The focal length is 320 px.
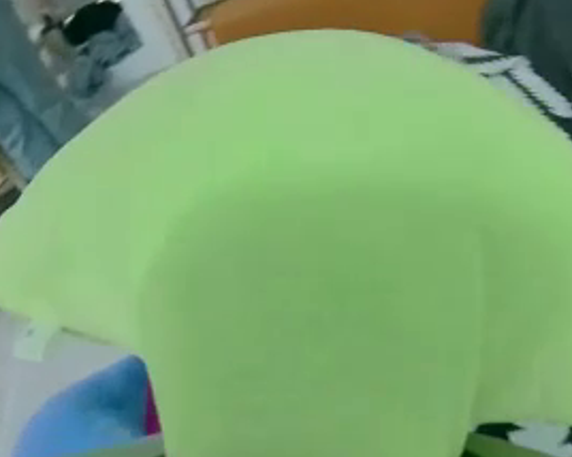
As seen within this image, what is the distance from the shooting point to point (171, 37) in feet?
3.807

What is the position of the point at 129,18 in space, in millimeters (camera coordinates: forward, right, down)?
(1138, -627, -834)

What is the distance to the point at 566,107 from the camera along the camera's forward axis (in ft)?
1.285

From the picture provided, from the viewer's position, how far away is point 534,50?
448mm

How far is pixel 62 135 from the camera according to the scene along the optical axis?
1.024 m

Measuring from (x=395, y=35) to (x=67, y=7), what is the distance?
1328 mm

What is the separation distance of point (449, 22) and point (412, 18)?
0.074m

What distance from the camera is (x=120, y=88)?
1.281 m

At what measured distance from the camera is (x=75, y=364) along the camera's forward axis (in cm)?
58.9

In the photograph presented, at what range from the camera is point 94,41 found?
3.789ft

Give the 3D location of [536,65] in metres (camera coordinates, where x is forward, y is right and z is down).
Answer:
(0.453, 0.433, -0.306)

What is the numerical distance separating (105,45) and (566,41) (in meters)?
1.469

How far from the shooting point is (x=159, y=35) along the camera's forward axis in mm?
1148

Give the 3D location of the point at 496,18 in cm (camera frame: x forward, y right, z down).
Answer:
(48.5, 37.7, -40.7)

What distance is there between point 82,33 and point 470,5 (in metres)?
1.373

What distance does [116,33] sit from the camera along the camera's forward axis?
115.4 centimetres
